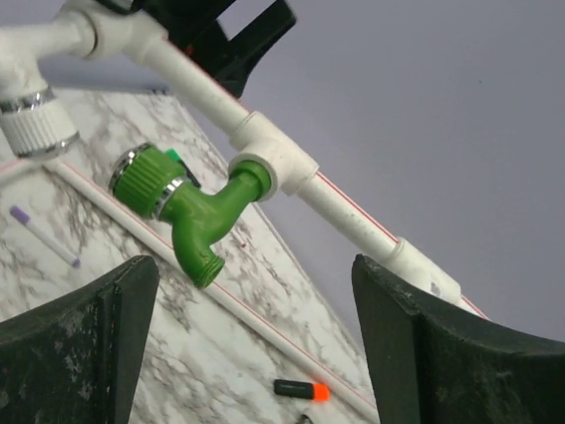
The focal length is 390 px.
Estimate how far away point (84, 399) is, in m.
0.091
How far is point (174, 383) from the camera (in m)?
0.538
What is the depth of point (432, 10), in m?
0.619
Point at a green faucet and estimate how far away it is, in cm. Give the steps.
Location: (150, 183)
Edge pixels: (118, 159), (231, 227)
Size in the image = √((231 - 118)² + (227 - 159)²) = 132 px
Physical size ≈ 7.0 cm
Distance from the camera = focal length · physical size / size in the image = 390 · 7.0 / 132 = 20.7 cm
